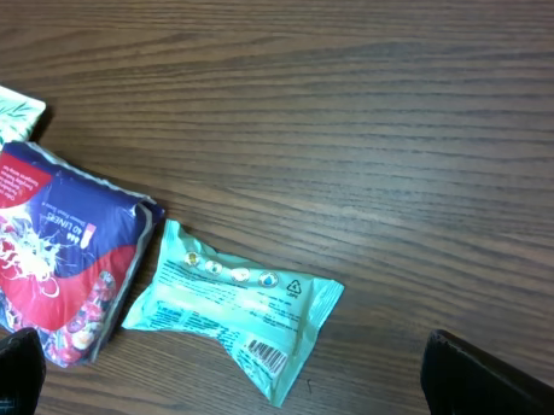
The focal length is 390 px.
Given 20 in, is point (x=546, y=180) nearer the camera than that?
yes

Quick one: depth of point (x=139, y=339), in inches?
11.5 in or so.

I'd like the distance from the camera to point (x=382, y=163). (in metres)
Its depth is about 0.274 m.

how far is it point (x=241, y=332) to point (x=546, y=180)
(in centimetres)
About 20.9 cm.

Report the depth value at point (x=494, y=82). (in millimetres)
The depth is 268 mm.

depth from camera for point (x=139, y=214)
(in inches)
10.0 in or so.

